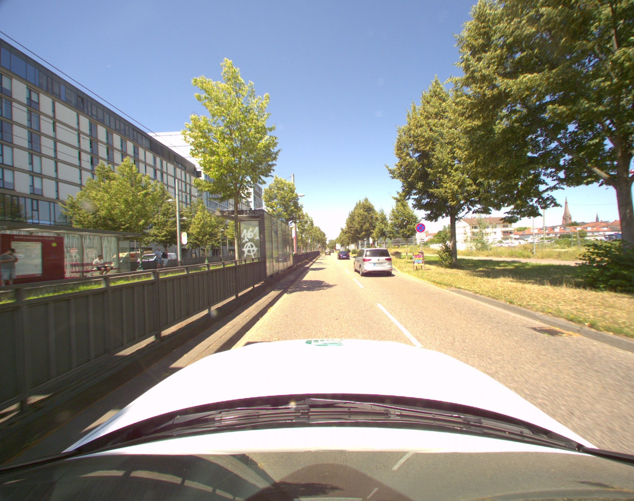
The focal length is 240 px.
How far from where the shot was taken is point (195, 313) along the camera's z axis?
13.7ft

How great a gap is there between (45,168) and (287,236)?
12575 mm

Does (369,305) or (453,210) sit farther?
(453,210)

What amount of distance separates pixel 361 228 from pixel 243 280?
4327 centimetres

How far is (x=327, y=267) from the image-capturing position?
69.4ft

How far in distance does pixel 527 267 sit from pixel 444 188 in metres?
6.84

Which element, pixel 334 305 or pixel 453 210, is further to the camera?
pixel 453 210

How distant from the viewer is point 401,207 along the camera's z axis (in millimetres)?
28191

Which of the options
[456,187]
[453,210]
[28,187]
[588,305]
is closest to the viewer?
[588,305]

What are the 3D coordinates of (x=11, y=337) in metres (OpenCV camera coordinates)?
(-2.30, 0.65, 1.76)

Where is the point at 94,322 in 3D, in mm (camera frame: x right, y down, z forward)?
(-2225, 712, 2328)

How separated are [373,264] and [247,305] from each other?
8.08m

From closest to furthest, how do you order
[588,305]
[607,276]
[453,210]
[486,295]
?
[588,305]
[486,295]
[607,276]
[453,210]

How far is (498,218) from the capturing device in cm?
1124

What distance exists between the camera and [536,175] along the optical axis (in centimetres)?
981

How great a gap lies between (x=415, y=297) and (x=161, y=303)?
6.77 m

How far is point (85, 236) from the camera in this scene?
14.7 m

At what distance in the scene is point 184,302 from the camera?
12.8ft

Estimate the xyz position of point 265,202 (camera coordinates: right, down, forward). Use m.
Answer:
(-4.20, -3.46, 17.75)

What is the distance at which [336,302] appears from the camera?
7.05 metres

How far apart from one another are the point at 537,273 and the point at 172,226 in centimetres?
4229

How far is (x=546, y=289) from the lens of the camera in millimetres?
7695

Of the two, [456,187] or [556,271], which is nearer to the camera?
[556,271]
